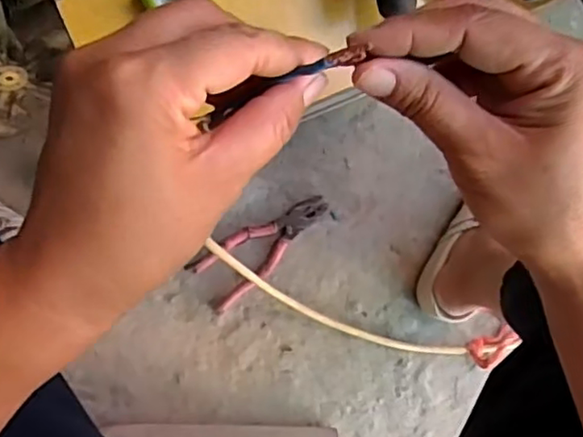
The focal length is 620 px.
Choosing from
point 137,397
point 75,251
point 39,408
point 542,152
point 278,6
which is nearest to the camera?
point 75,251

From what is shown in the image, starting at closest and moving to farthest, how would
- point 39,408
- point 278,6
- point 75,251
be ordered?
point 75,251 < point 278,6 < point 39,408

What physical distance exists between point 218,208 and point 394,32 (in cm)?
9.2

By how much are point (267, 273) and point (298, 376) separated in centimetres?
13.9

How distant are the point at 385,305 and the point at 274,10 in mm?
529

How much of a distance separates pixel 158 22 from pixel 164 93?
0.036 meters

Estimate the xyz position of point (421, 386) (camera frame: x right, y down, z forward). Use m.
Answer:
(0.170, 0.220, 0.809)

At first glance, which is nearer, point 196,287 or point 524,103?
point 524,103

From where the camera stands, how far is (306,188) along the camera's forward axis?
79.6cm

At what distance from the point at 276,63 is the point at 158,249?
7.8 centimetres

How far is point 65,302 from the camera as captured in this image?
20.8cm

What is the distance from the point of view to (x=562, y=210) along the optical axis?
233 mm

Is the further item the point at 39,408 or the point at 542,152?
the point at 39,408

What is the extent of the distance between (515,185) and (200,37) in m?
0.127

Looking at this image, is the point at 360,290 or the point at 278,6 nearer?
the point at 278,6

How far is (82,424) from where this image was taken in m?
0.429

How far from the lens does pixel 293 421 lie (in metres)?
0.784

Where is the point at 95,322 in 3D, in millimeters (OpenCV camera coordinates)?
(-70, 37, 217)

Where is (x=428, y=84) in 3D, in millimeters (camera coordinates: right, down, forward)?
(52, -51, 236)

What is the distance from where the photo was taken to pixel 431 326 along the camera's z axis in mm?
812

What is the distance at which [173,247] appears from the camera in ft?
0.710

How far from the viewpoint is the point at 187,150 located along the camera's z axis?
213 mm

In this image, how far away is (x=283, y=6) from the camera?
13.84 inches
